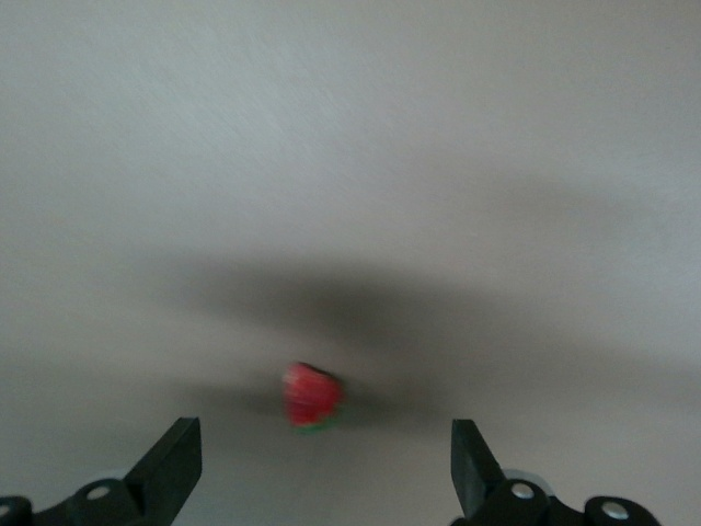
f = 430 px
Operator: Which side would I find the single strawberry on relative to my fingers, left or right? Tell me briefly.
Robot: To center on the single strawberry, the arm must translate left.
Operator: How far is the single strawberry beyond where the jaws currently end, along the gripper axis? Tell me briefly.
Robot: To be level with the single strawberry, the gripper must still advance 2.8 inches.
